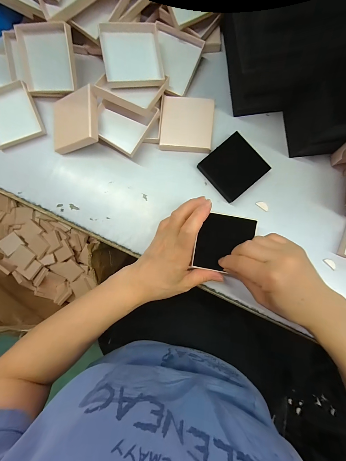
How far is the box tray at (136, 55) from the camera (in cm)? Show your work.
Opposite edges: (102, 55), (161, 55)
Real size ~ 8.1 cm
Apparent size = 161 - 102 = 59 px
Focal length ~ 210 px
Depth = focal length * real size / apparent size = 210 * 8.1 / 59 = 28.8 cm
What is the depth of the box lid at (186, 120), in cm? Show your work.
Opposite edges: (186, 97), (186, 152)
Real size ~ 7.9 cm
Apparent size = 152 - 97 = 55 px
Depth = focal length * real size / apparent size = 210 * 7.9 / 55 = 30.2 cm
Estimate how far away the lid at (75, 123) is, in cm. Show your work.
Opposite edges: (74, 91), (76, 150)
Real size ~ 8.4 cm
Apparent size = sqrt((76 - 74)**2 + (150 - 91)**2) = 59 px
Depth = focal length * real size / apparent size = 210 * 8.4 / 59 = 29.9 cm
